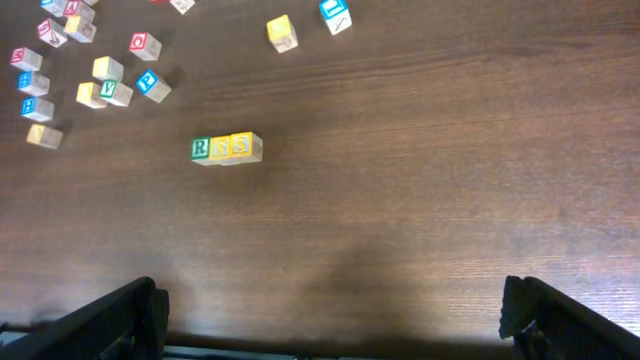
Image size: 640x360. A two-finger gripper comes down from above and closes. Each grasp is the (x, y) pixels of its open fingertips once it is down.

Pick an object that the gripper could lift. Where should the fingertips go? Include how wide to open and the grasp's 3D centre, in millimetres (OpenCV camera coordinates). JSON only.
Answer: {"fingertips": [[140, 70], [159, 30]], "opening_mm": 75, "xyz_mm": [-274, -210, 528]}

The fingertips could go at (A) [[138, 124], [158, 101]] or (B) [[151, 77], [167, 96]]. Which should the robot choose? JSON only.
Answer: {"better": "B", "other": "finger_hits_object"}

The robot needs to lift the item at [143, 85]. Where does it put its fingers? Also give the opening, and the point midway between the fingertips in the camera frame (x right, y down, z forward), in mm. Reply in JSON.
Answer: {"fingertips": [[146, 101], [169, 75]], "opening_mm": 54, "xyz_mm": [-248, -141, 504]}

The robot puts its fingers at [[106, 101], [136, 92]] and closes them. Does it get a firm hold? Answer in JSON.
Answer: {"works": true}

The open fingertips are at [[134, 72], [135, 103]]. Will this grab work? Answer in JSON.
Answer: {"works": false, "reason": "slips"}

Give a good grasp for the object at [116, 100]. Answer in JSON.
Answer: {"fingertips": [[122, 111], [123, 79]]}

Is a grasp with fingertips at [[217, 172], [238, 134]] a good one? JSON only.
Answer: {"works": true}

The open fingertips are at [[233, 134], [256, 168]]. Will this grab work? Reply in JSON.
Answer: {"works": true}

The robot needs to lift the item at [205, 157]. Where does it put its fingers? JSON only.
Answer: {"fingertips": [[217, 175], [223, 132]]}

